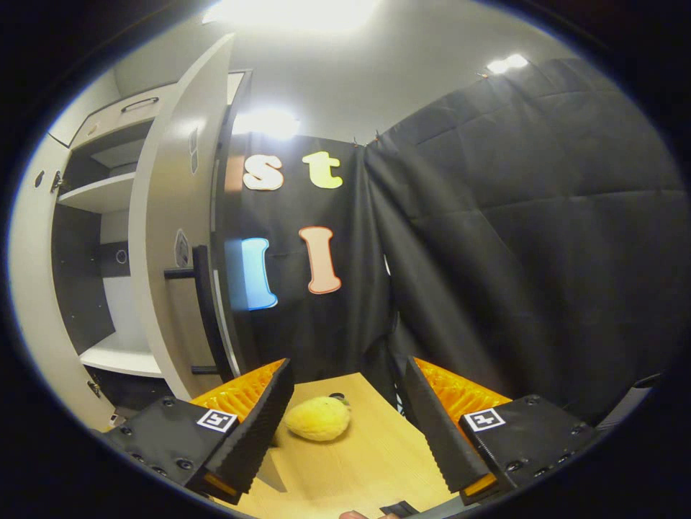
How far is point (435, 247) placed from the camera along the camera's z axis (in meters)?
0.765

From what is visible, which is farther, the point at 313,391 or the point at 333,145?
the point at 333,145

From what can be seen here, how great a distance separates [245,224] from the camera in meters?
0.805

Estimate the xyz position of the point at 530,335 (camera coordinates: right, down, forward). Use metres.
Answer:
(0.513, 0.236, 0.449)

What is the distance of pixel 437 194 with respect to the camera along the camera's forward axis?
2.438 ft

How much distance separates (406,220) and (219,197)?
745 mm

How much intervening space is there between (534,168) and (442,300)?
581 millimetres

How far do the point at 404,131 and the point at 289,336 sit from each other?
1.103 meters

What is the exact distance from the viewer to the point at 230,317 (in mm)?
333

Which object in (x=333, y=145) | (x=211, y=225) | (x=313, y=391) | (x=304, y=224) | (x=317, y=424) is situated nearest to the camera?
(x=211, y=225)

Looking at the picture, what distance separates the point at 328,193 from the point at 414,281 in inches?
22.96

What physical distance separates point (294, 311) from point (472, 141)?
934 mm

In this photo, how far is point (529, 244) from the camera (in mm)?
468

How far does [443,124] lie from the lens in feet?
2.226

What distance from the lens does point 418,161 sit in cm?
81.6

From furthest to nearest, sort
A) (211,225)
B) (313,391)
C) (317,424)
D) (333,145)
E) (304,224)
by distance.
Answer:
1. (333,145)
2. (304,224)
3. (313,391)
4. (317,424)
5. (211,225)

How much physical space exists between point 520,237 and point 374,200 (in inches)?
27.82

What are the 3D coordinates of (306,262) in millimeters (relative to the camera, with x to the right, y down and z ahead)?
(-151, 14, 873)

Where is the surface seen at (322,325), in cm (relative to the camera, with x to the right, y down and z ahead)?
(-9.1, 29.6, 87.3)

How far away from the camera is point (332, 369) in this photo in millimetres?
876

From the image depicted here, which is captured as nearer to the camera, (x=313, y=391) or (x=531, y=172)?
(x=531, y=172)

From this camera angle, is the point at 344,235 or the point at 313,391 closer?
the point at 313,391

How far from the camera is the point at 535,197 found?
17.04 inches
